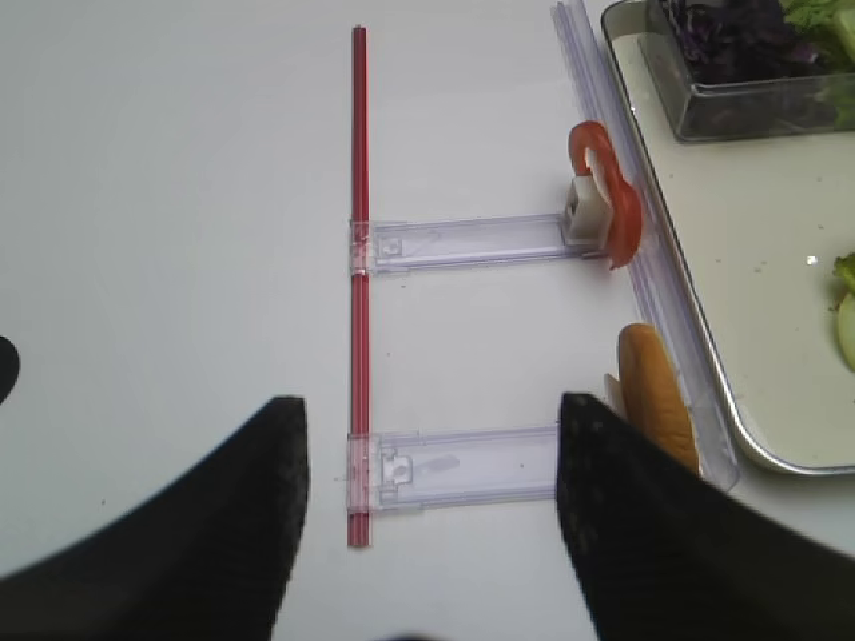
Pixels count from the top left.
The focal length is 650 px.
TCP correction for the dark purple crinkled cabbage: 213 millimetres to the right, 64 millimetres up
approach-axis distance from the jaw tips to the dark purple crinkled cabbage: 379 millimetres
